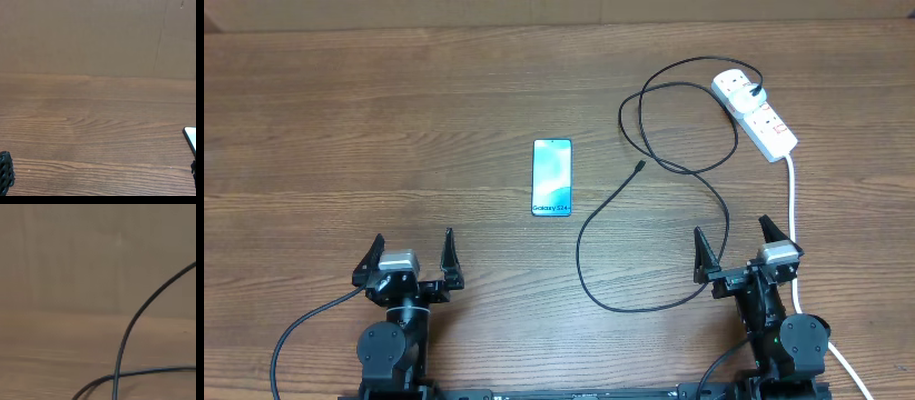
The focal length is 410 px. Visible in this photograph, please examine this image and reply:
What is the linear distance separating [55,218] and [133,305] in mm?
173

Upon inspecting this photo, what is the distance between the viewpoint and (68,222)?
0.633 meters

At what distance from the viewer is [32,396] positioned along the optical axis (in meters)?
0.454

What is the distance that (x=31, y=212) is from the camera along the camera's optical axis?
0.647 meters

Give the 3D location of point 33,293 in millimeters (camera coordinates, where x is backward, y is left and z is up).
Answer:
(-692, 100, 12)

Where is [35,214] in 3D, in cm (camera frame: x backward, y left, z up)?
(-64.6, 9.0, 12.9)

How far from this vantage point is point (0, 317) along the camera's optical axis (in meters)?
0.663

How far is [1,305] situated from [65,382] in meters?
0.283

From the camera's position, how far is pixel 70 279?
663 millimetres

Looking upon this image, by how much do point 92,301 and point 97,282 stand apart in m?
0.033

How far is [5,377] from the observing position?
19.54 inches

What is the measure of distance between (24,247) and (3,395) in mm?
278

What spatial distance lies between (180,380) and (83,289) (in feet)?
0.839

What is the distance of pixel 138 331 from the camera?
23.10 inches

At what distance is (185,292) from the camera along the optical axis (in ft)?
1.997

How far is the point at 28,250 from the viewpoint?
2.195ft

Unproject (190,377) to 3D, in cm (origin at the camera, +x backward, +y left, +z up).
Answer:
(-46.4, -10.7, -8.7)
